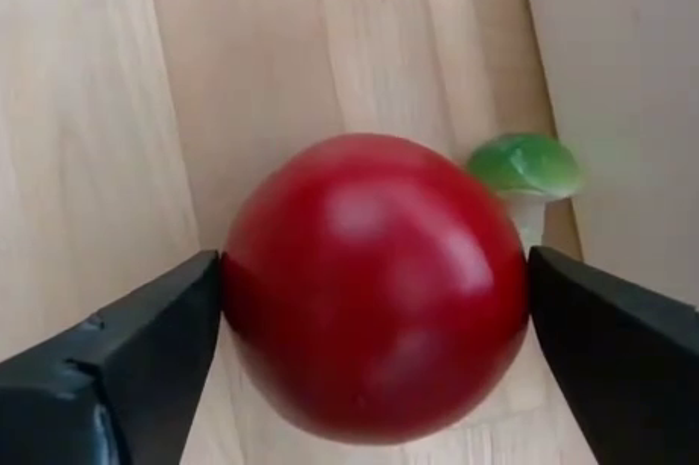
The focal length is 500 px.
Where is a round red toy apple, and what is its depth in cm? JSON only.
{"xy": [369, 283], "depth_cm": 8.6}
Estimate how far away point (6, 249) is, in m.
0.134
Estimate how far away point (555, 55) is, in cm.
14.3
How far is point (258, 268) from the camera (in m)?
0.093
